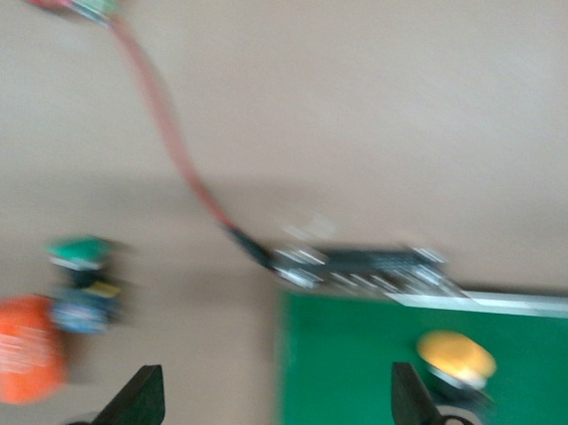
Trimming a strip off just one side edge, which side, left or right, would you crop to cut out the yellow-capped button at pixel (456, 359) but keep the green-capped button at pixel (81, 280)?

right

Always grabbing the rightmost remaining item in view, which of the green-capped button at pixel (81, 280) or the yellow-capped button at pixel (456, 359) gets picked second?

the green-capped button

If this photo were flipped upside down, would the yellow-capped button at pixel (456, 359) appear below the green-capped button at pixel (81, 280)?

no

